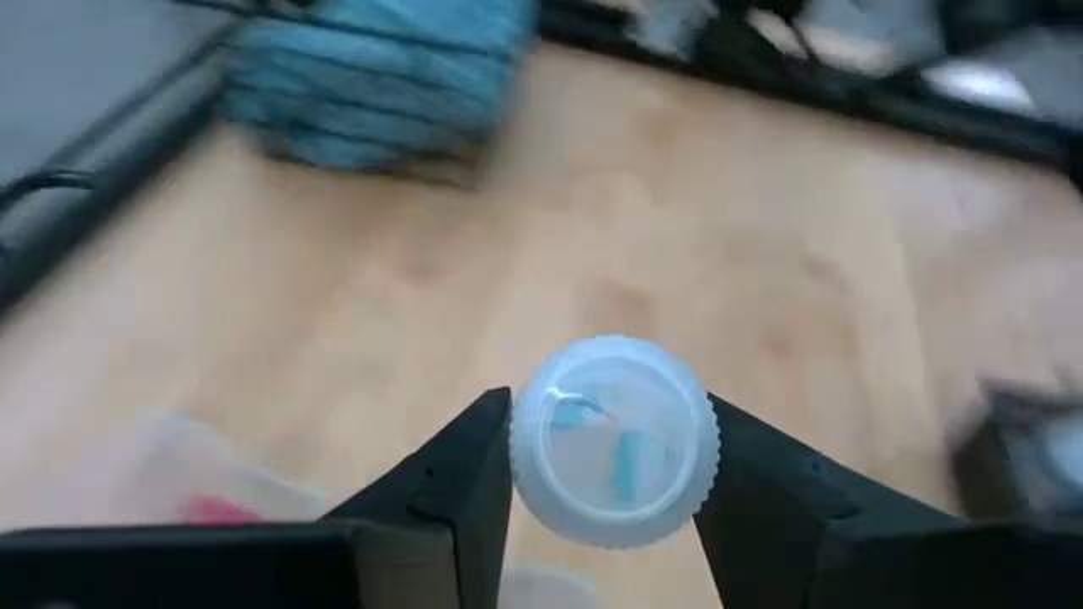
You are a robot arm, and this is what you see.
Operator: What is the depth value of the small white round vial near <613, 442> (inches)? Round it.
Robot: 3 inches
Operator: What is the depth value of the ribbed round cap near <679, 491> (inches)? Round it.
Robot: 3 inches
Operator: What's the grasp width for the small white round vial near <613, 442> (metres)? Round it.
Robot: 0.03 metres
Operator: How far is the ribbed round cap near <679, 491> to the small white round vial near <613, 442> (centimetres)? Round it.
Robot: 1 centimetre
